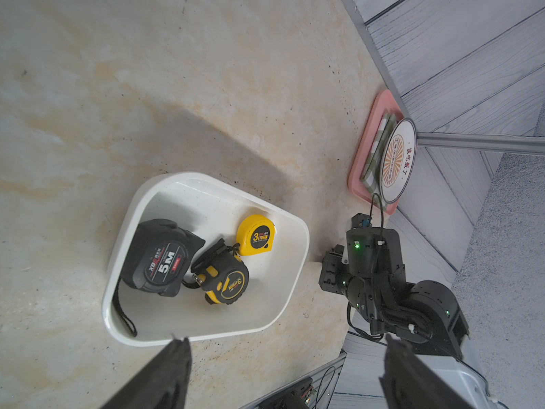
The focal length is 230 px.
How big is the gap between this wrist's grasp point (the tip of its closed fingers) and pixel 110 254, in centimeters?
22.1

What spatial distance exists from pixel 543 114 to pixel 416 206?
313 millimetres

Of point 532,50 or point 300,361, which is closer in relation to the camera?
point 532,50

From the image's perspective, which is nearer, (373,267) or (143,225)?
(143,225)

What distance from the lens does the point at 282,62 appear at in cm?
32.0

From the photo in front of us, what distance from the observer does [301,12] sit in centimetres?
32.3

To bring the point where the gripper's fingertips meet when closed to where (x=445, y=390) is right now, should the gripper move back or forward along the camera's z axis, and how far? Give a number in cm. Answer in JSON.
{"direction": "back", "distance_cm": 3.1}

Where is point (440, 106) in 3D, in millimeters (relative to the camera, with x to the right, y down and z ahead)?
(417, -224, 565)

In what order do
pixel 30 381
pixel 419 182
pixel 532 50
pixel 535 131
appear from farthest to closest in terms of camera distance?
pixel 419 182
pixel 535 131
pixel 532 50
pixel 30 381

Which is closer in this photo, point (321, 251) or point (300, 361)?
point (321, 251)

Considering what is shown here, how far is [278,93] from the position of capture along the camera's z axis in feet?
1.076

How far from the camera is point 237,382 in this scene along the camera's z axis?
0.418 metres

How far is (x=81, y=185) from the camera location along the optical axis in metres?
0.209

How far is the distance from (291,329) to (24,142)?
1.638 feet

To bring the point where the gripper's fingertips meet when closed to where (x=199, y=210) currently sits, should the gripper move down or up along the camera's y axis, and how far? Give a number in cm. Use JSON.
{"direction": "up", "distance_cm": 4.7}

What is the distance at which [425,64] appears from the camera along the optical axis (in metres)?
0.467

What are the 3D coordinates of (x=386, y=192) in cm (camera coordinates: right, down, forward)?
(29.0, -2.7, 57.2)

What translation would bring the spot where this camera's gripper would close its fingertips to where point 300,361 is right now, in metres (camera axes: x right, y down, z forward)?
(0.071, 0.323, 0.474)

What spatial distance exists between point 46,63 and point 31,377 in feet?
0.844

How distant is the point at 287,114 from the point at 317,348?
58.2 cm

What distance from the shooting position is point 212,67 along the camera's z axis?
0.261 m

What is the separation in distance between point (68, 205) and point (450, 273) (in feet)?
2.635

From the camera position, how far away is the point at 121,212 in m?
0.234

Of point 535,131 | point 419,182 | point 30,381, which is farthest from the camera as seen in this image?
point 419,182

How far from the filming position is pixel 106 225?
0.228 metres

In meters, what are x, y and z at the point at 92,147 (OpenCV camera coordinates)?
(-0.159, -0.047, 0.209)

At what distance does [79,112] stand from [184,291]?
203mm
